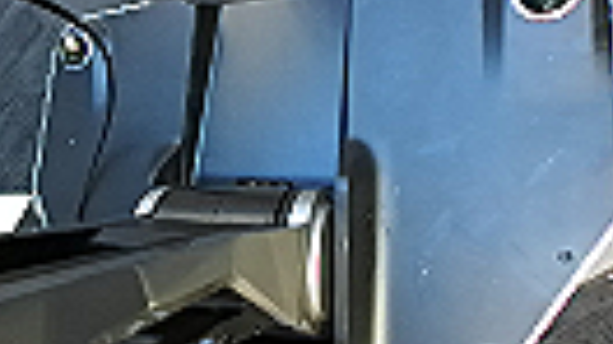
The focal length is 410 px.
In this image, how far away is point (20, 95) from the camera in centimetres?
90.4

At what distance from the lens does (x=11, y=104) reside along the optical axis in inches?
35.91

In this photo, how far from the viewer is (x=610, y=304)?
23.56 inches

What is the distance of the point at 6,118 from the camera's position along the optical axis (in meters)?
0.918

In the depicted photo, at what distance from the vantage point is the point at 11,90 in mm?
908

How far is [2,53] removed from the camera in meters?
0.904
